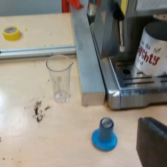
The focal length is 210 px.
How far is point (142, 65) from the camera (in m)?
0.473
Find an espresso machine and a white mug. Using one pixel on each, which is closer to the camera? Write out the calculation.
Espresso machine: at (111, 74), depth ≈ 49.3 cm
White mug: at (153, 48), depth ≈ 43.0 cm
Comparison: 43.0 < 49.3
Closer: white mug
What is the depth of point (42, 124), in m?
0.470
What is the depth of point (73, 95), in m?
0.524
